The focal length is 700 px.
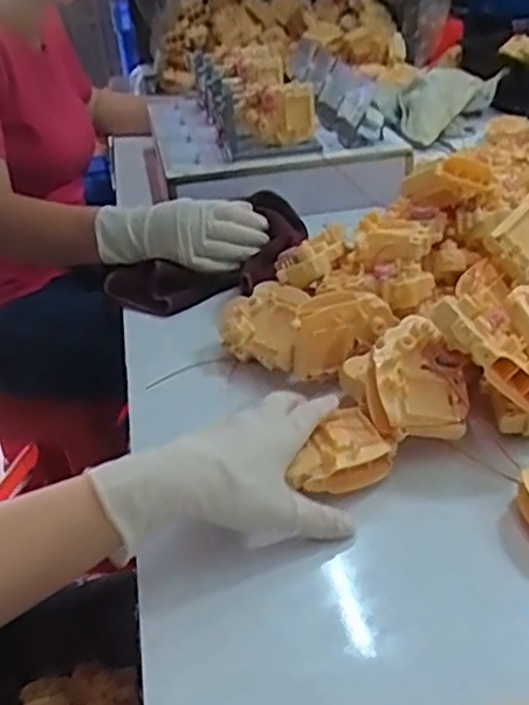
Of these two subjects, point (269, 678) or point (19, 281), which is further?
point (19, 281)

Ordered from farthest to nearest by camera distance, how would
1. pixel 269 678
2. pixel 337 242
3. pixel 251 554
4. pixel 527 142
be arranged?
1. pixel 527 142
2. pixel 337 242
3. pixel 251 554
4. pixel 269 678

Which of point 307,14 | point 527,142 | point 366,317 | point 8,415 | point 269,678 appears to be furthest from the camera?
point 307,14

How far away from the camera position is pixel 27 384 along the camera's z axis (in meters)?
1.140

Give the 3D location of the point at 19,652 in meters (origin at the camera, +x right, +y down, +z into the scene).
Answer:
(-0.377, 0.463, 1.053)

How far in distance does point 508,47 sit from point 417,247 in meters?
0.937

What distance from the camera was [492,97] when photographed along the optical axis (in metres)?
1.281

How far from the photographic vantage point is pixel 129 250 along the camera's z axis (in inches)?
32.60

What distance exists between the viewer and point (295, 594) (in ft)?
1.367

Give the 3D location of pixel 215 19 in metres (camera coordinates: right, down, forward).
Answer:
(-0.098, -0.685, 1.556)

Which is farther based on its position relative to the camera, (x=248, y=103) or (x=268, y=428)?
(x=248, y=103)

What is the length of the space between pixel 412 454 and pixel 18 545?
277 mm

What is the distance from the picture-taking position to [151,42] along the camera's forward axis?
4.963ft

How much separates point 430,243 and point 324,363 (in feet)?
0.505

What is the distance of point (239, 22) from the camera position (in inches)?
59.34

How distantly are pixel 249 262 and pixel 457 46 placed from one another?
1.003 meters

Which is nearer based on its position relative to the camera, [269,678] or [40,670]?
[269,678]

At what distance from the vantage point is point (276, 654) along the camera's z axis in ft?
1.305

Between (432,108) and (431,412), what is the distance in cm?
82.6

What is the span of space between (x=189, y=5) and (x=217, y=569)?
1.436 meters

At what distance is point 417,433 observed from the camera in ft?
1.615

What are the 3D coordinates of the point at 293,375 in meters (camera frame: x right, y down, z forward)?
(0.025, 0.022, 0.612)

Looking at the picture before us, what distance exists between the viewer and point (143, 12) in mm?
1472
